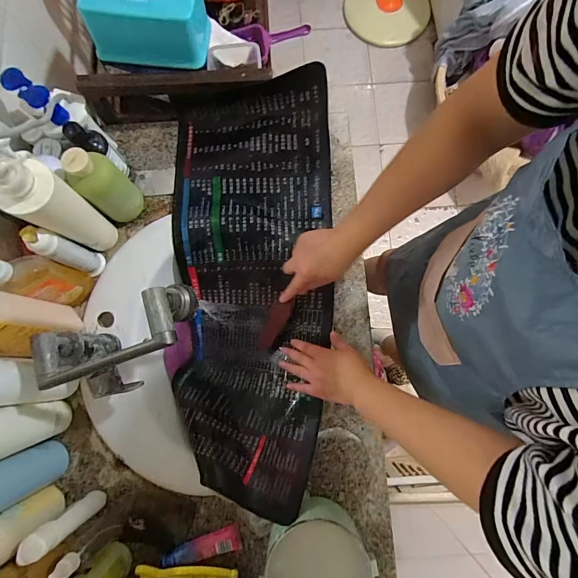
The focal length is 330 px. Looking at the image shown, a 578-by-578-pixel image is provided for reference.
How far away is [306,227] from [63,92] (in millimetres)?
493

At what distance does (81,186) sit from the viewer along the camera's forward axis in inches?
20.10

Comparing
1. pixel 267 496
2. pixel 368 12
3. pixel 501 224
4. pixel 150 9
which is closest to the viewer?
pixel 501 224

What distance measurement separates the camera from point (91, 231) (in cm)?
56.2

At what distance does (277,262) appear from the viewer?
615mm

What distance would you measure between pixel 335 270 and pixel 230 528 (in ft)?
1.450

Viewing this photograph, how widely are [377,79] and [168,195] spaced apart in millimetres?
1379

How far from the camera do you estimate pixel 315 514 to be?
471mm

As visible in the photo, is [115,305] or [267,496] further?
[115,305]

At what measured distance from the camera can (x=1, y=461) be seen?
1.485ft

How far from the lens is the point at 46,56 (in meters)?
0.669

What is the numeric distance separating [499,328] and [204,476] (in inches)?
17.52

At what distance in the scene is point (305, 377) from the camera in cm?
55.3

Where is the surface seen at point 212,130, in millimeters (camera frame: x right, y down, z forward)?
(-154, -319, 672)

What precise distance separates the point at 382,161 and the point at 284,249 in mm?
1060

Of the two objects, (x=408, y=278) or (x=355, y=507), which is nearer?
(x=355, y=507)

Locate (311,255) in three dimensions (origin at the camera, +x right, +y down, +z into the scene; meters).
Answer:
(0.035, -0.052, 0.512)

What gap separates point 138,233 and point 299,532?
55.5 centimetres

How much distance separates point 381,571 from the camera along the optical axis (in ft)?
1.724

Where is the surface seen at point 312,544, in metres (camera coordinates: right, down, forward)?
(0.032, 0.340, 0.445)

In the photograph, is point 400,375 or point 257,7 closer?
point 257,7

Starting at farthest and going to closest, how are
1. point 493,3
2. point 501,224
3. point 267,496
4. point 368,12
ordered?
point 368,12 > point 493,3 > point 267,496 > point 501,224

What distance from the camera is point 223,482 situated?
1.628 ft
